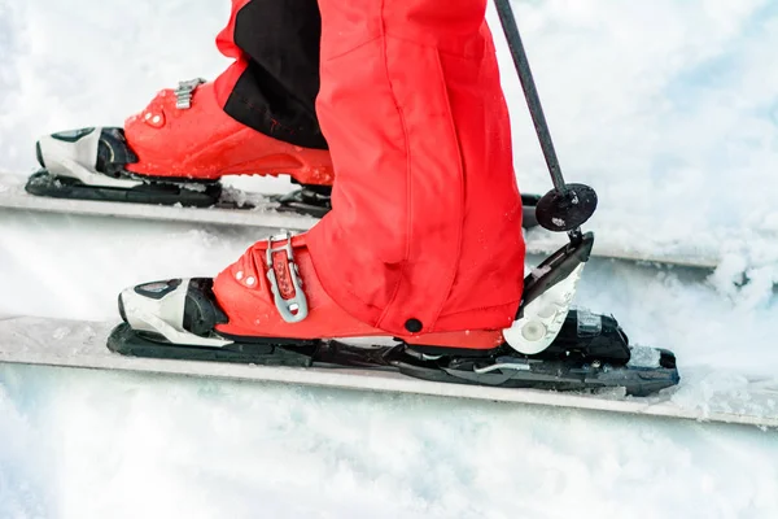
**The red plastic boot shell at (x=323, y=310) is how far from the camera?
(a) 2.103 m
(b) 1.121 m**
b

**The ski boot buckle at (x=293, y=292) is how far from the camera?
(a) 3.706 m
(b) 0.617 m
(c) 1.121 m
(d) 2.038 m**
c

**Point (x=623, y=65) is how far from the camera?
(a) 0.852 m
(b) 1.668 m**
b

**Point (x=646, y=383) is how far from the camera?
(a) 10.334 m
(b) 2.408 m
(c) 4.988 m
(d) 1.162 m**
d

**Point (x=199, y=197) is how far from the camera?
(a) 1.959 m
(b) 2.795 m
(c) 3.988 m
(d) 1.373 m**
d

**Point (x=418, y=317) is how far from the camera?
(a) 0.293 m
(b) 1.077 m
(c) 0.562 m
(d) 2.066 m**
b

